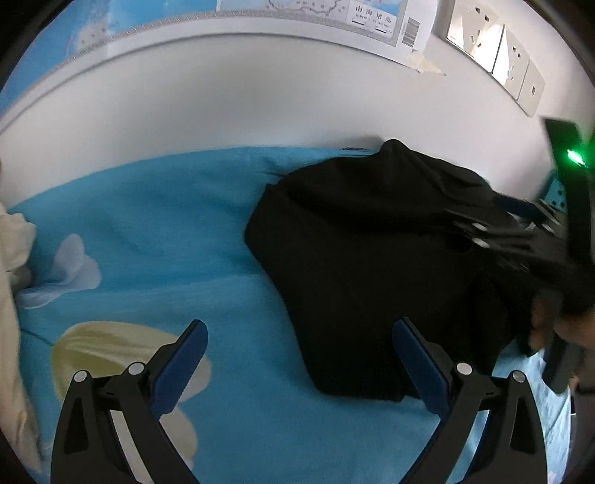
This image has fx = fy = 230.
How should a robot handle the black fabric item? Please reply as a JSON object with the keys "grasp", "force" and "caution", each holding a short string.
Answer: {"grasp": "Pinch a raised fold of the fabric between the jaws", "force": "Gentle but firm enough to prevent slipping", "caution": "Avoid gripping the sheet beneath it and keep clear of the hand and device at the right"}
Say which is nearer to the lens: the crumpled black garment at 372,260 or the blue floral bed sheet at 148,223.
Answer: crumpled black garment
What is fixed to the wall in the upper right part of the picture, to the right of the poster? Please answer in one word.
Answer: Sockets
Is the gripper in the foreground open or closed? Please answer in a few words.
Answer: It is open.
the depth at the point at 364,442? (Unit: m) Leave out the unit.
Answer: 0.091
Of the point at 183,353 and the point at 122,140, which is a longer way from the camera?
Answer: point at 122,140
